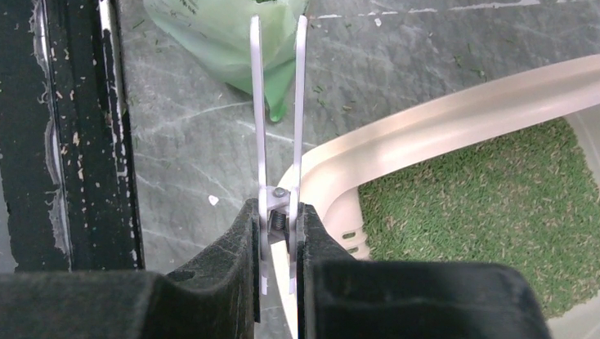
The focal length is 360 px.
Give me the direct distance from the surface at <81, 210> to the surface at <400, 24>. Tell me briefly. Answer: Estimated: 14.4 inches.
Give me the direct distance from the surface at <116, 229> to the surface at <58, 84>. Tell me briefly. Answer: Estimated: 5.9 inches.
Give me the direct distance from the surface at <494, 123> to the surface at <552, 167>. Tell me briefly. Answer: Estimated: 7.6 inches.
